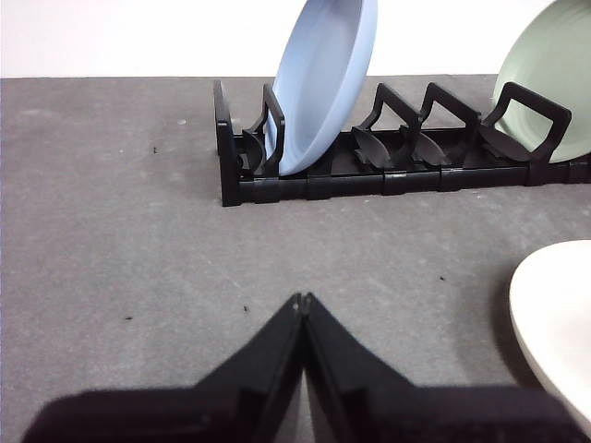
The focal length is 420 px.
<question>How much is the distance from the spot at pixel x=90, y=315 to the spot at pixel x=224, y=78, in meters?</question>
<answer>0.506 meters</answer>
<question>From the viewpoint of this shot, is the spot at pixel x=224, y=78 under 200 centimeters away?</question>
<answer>yes</answer>
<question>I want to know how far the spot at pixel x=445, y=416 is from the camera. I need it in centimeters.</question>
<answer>5.2 centimeters</answer>
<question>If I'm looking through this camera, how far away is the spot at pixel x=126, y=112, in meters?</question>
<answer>0.537 meters</answer>
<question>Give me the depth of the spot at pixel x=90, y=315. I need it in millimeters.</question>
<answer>264 millimeters</answer>
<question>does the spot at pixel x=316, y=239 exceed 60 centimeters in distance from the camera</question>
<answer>no</answer>
